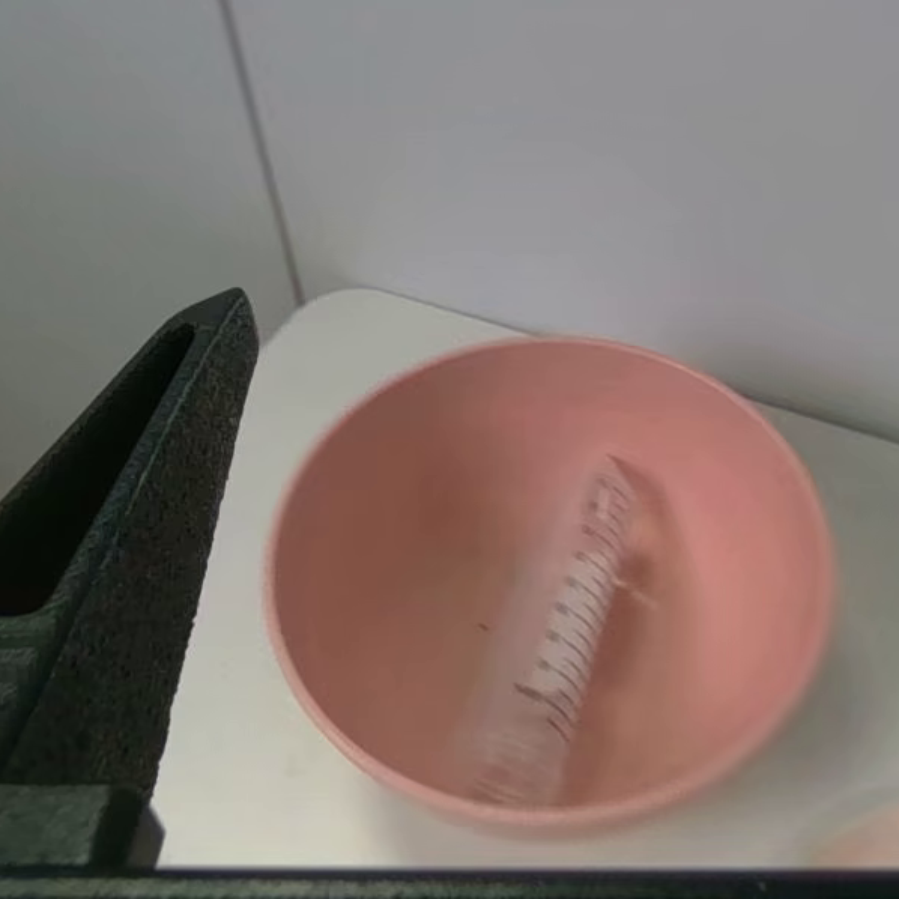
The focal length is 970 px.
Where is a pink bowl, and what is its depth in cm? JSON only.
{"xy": [432, 483], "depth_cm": 32.0}
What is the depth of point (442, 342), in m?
0.424
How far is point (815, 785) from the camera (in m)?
0.288
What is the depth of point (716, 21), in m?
0.294
